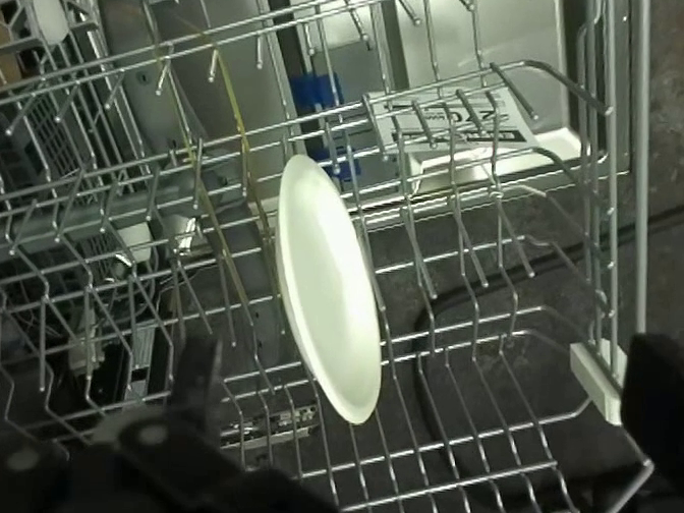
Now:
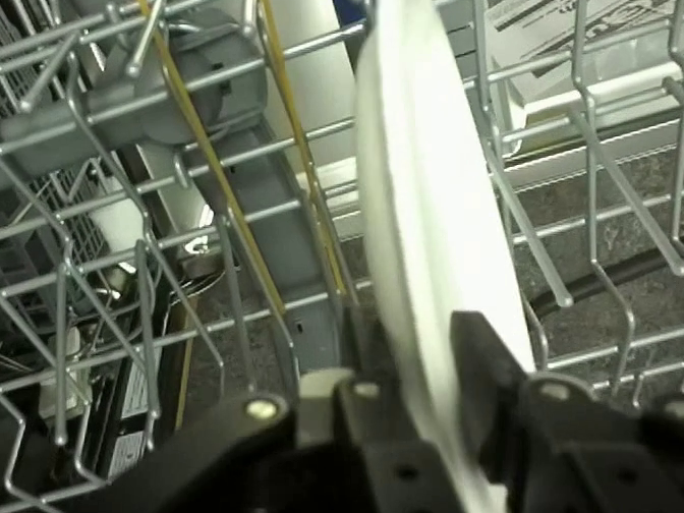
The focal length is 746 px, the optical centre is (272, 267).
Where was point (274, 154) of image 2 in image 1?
[249, 222]
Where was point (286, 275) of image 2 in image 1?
[251, 285]
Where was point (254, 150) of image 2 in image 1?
[239, 220]
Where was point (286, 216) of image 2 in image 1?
[253, 255]
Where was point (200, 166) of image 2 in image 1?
[209, 227]
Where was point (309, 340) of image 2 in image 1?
[262, 322]
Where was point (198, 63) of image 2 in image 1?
[213, 180]
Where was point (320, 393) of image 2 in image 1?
moved
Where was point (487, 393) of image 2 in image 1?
on the gripper
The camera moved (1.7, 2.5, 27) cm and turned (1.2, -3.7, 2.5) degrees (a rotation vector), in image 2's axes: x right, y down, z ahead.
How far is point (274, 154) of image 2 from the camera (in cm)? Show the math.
In image 1: (249, 222)
Lens distortion: small
Without the rotation = (249, 222) rotated by (-1.2, 3.7, -2.5) degrees = (296, 238)
Disparity in y = 238 − 154 = 84 px
Pixels from centre = 238 − 267 = -29 px
Depth = (focal length × move down − pixels from centre × move ahead) / disparity = (746 × 2.5 − (-29) × 27) / 84 = (1865 − (-783)) / 84 = 2648 / 84 = 31.5 cm
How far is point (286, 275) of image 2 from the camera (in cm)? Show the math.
In image 1: (251, 285)
Lens distortion: small
Without the rotation = (251, 285) rotated by (-1.2, 3.7, -2.5) degrees = (300, 301)
Disparity in y = 301 − 275 = 26 px
Pixels from centre = 301 − 267 = 34 px
Depth = (focal length × move down − pixels from centre × move ahead) / disparity = (746 × 2.5 − 34 × 27) / 26 = (1865 − 918) / 26 = 947 / 26 = 36.4 cm
